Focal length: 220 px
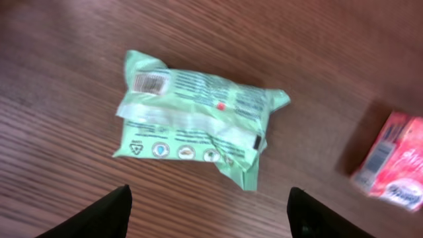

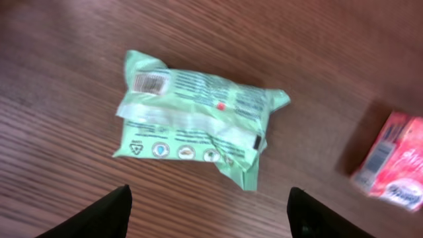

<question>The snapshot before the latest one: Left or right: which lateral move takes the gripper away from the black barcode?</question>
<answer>Left</answer>
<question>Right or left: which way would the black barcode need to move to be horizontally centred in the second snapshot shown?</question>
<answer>Left</answer>
